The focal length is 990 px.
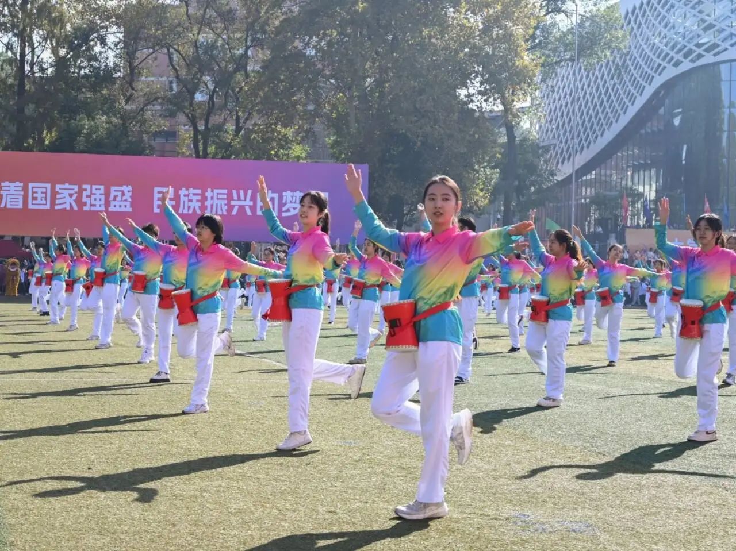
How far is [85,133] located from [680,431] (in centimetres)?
4363

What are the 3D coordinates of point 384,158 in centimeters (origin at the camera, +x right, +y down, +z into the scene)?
(79, -560, 4759)

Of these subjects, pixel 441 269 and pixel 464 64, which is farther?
pixel 464 64

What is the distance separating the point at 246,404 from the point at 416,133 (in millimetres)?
35577

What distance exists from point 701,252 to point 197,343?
16.9 ft

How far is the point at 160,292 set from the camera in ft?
43.6

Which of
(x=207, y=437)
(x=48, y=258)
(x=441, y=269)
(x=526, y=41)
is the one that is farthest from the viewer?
(x=526, y=41)

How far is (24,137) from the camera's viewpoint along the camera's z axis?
48156 mm

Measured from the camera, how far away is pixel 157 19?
48656 millimetres

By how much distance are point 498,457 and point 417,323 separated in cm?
253

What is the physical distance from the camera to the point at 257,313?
25.2 m

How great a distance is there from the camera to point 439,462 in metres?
5.91

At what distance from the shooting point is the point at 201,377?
1017 cm

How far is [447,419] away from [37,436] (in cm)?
411

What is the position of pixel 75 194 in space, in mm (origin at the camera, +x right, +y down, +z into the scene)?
(-11174, -3092, 37812)

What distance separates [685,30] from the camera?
258ft

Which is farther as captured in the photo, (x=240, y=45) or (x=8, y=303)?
(x=240, y=45)

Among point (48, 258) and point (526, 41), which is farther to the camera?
point (526, 41)

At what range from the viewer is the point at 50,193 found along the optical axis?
37.8m

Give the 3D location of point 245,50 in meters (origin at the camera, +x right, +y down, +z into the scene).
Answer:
(-6.17, -11.35, 50.03)

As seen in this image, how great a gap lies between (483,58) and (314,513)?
41.3 m

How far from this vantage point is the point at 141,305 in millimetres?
15352

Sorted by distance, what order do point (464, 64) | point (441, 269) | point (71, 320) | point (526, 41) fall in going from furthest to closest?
point (526, 41) > point (464, 64) > point (71, 320) > point (441, 269)
